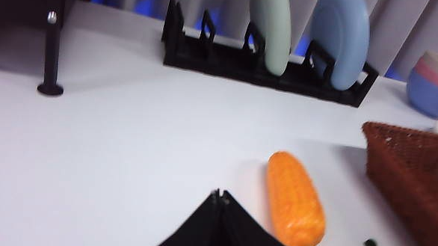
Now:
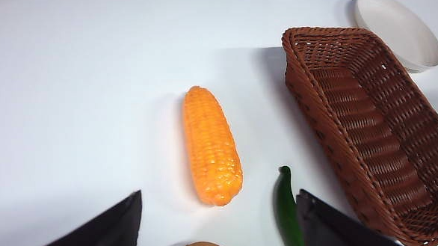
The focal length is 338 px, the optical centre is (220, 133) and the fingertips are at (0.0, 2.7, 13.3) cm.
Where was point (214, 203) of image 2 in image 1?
[295, 244]
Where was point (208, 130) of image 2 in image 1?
[292, 177]
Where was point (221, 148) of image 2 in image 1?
[304, 191]
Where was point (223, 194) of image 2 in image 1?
[305, 231]
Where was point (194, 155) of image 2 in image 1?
[277, 198]
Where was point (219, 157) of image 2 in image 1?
[302, 197]
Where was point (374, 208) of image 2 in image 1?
out of view
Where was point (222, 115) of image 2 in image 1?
[305, 170]
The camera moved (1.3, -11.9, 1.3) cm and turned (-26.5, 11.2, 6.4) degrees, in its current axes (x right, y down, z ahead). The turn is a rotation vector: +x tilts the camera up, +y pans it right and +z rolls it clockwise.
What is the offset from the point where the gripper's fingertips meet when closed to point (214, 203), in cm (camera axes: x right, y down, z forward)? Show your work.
In image 1: (295, 244)
Lens distortion: small
Without the rotation = (295, 244) rotated by (26.5, -11.2, -6.4) degrees = (228, 78)
Shift in y = 78 - 203 = -125 px
Pixels from centre = 78 - 133 = -55 px
Depth = (focal length × move down - pixels from centre × move ahead) / shift = (338 × (-11.9) - (-55) × 1.3) / (-125) = (-4022.2 - (-71.5)) / (-125) = -3950.7 / (-125) = 31.6 cm
Right of the camera = (x - centre x) × depth / focal length = (214 - 220) × 31.6 / 338 = -0.6 cm
Down from the camera = (y - centre y) × depth / focal length = (203 - 133) × 31.6 / 338 = 6.5 cm
From the fingertips = (right, down, depth) - fingertips = (-0.6, 6.5, 31.6) - (0.0, 2.7, 13.3) = (-0.6, 3.8, 18.3) cm
Between the fingers? no
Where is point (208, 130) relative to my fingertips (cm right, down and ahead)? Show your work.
In image 1: (292, 177)
Lens distortion: small
Without the rotation = (292, 177) rotated by (26.5, -11.2, -6.4) degrees = (221, 12)
Shift in y = 12 - 130 = -118 px
Pixels from centre = 12 - 133 = -121 px
Depth = (focal length × move down - pixels from centre × move ahead) / shift = (338 × (-11.9) - (-121) × 1.3) / (-118) = (-4022.2 - (-157.3)) / (-118) = -3864.9 / (-118) = 32.8 cm
Right of the camera = (x - centre x) × depth / focal length = (208 - 220) × 32.8 / 338 = -1.2 cm
Down from the camera = (y - centre y) × depth / focal length = (130 - 133) × 32.8 / 338 = -0.3 cm
From the fingertips = (right, down, depth) - fingertips = (-1.2, -0.3, 32.8) - (0.0, 2.7, 13.3) = (-1.2, -3.0, 19.5) cm
Between the fingers? no
